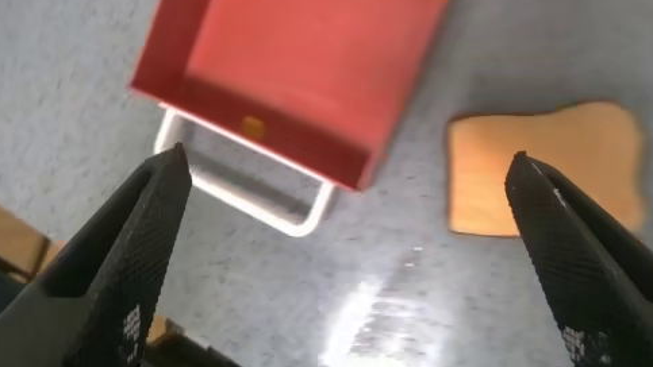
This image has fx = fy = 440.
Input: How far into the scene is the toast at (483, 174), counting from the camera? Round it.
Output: 0.30 m
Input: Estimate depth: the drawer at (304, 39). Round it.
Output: 0.35 m
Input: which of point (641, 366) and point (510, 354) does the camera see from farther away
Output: Point (510, 354)
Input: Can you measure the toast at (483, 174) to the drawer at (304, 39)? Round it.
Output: 0.17 m
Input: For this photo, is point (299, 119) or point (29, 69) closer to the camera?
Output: Point (299, 119)
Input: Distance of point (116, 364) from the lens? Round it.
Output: 0.08 m
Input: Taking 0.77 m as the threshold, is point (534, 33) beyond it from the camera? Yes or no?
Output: No
